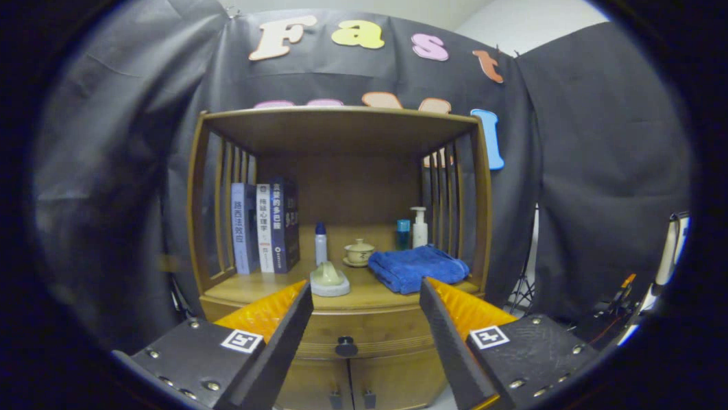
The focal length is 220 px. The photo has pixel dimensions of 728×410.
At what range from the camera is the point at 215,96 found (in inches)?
23.81

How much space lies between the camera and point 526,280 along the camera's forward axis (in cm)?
98.4

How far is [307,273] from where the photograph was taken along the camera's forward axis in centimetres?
54.5

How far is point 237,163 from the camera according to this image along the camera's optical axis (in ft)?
1.71

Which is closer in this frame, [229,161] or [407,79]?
[229,161]

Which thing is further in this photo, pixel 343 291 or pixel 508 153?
pixel 508 153

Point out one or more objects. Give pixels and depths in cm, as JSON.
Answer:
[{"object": "dark knob", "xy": [346, 347], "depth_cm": 30.4}, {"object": "blue-capped bottle", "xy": [321, 243], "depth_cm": 60.0}, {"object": "folded blue towel", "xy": [419, 267], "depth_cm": 42.4}, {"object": "countertop", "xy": [362, 295], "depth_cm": 40.4}, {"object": "pale dish", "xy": [330, 280], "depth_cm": 40.8}, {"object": "lidded cup", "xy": [359, 251], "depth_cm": 59.1}]

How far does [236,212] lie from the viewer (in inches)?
19.02

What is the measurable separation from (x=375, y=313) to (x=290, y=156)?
58.1 cm

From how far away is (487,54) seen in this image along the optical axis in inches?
34.54

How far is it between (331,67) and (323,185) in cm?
53.9

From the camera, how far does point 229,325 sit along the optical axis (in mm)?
76

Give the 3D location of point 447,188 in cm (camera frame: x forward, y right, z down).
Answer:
(54.9, 21.6, -4.9)

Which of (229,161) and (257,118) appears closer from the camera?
(257,118)

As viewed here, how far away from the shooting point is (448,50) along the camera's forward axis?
2.661 feet

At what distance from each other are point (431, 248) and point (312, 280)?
30.4cm

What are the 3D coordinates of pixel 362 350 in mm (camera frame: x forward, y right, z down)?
(327, -5, 306)

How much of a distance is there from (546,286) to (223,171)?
1.50 metres
